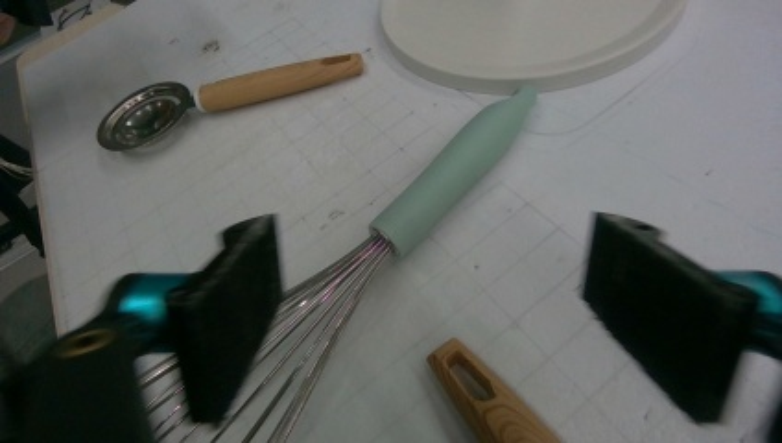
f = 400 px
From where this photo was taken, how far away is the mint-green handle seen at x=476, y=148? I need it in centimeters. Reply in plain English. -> It's 20.3 centimetres away.
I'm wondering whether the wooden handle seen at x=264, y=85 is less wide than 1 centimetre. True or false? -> false
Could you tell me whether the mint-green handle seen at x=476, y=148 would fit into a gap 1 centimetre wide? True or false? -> false
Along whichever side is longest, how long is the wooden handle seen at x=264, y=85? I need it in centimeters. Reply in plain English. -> Looks like 11.9 centimetres.
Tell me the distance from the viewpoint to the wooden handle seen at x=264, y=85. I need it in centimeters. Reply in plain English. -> Roughly 27.9 centimetres.
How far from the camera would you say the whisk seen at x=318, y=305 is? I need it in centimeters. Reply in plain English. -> Approximately 19.1 centimetres.
